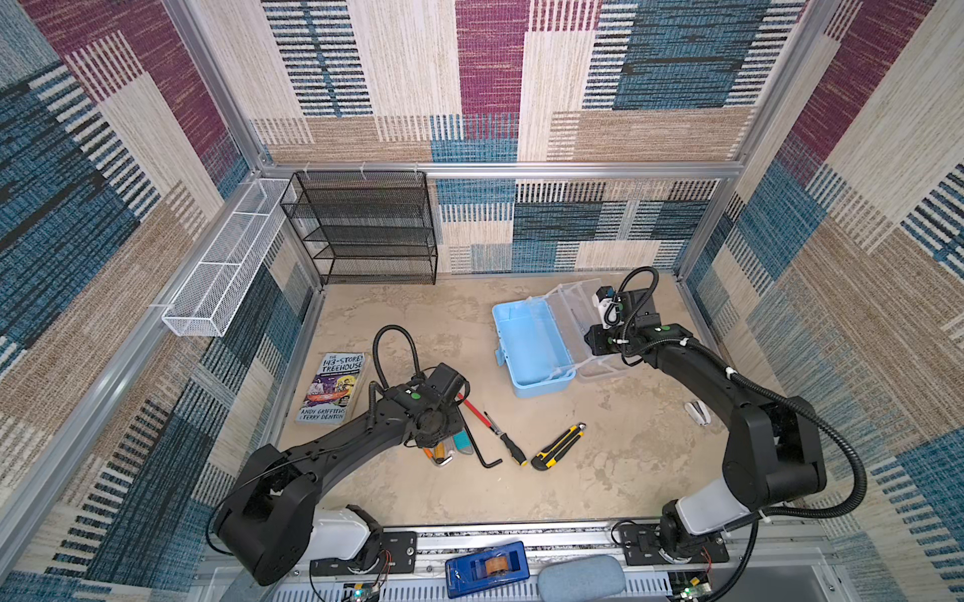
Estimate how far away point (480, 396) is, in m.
0.96
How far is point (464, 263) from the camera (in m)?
1.24
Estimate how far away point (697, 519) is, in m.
0.62
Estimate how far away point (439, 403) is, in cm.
66.7
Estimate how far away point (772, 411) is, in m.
0.48
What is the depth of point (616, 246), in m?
1.20
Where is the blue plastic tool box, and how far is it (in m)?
(533, 348), 1.048 m
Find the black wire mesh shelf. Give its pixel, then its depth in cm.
(385, 236), 116.2 cm
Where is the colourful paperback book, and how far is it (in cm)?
(330, 398), 94.1 cm
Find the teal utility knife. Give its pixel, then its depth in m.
(463, 443), 0.886 m
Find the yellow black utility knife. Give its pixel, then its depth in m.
(548, 456), 0.857 m
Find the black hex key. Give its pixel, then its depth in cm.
(486, 464), 85.6 cm
